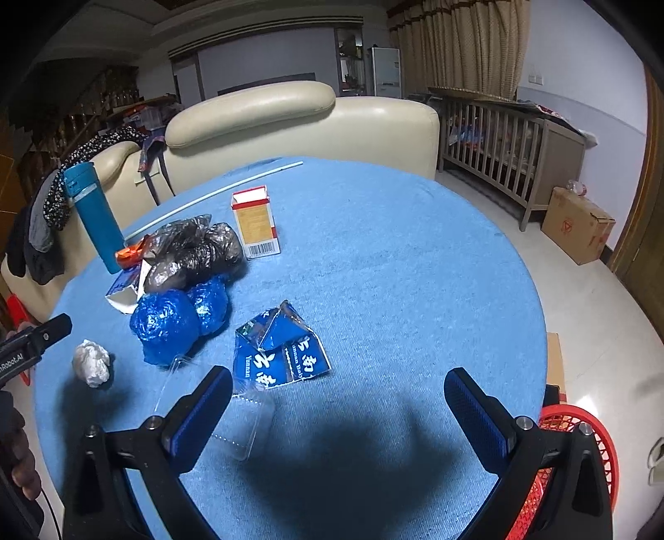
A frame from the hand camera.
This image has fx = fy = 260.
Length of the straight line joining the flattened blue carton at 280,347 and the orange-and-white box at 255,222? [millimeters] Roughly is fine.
157
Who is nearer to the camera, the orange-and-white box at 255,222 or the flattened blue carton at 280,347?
flattened blue carton
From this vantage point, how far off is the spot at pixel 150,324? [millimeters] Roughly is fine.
168
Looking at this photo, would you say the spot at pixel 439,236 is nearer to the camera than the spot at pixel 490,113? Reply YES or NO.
YES
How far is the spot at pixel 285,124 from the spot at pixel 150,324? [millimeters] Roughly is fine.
655
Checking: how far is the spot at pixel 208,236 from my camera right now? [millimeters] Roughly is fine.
250
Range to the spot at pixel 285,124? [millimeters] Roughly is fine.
596
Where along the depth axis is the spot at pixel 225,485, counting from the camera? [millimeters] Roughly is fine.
131
